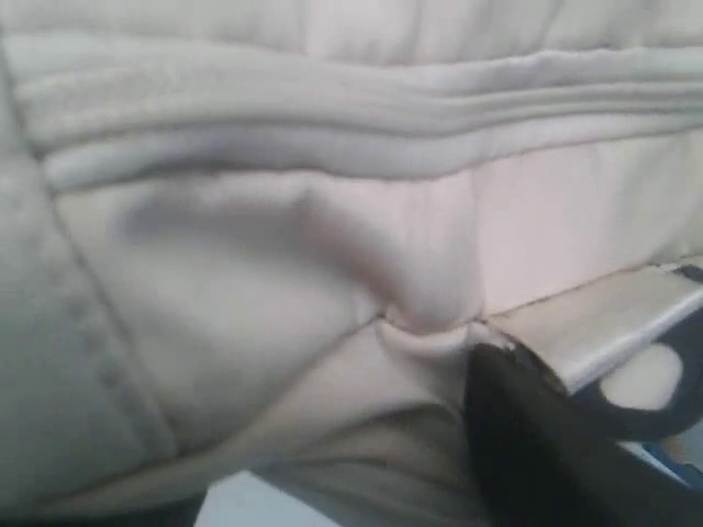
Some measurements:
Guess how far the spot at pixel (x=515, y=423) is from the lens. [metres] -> 0.090 metres.
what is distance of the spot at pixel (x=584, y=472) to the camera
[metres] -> Somewhere near 0.073 metres.
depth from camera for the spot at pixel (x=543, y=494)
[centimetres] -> Estimated at 7.9 centimetres.
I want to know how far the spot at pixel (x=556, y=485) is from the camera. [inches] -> 2.9 inches or so.
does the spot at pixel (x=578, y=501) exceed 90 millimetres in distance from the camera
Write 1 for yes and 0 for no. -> 0
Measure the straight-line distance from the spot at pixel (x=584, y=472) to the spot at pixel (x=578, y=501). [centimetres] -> Roughly 0.5 centimetres.
